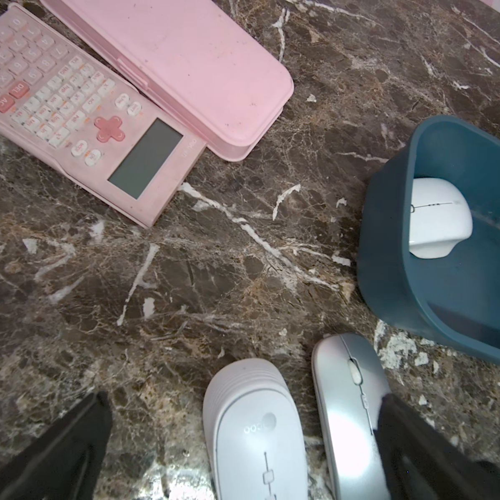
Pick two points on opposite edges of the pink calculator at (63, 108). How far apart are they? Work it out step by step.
Real size ≈ 8.0 cm
Endpoints: (33, 155), (96, 60)
Size in pixels = √((96 - 33)² + (155 - 60)²) = 114 px
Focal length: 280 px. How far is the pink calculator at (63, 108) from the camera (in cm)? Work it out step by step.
Distance = focal length · real size / size in pixels = 280 · 8.0 / 114 = 19.6 cm
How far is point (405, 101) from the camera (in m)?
0.309
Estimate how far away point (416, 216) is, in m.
0.234
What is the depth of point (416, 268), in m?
0.256
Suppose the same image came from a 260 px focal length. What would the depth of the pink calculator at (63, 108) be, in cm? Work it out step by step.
Distance = focal length · real size / size in pixels = 260 · 8.0 / 114 = 18.2 cm
